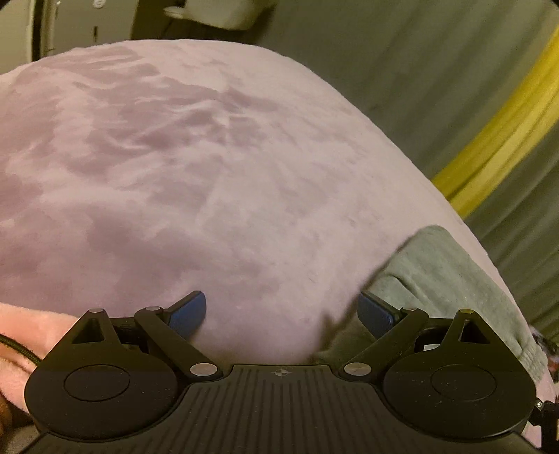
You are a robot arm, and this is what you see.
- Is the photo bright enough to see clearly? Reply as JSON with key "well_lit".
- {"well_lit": true}
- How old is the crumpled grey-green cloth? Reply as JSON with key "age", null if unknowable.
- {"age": null}
- I need the actual distance from point (343, 87) to point (316, 162), not the on-screen one. In centimeters, please. Return JSON.
- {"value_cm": 112.3}
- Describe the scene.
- A wide expanse of rumpled, pale pinkish fabric fills much of the view, with a crumpled grey-green cloth lying on the right. Dark gripper parts show along the bottom edge. A yellow strip and grey-green material are visible at the upper right.
- Answer this for the image: point (70, 167) closer to the camera than point (421, 140)? Return JSON.
- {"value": true}
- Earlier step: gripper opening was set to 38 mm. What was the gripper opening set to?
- 38 mm
- Range to the soft pink blanket at (217, 182)? In centimeters, please. Return JSON.
- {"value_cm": 20.9}
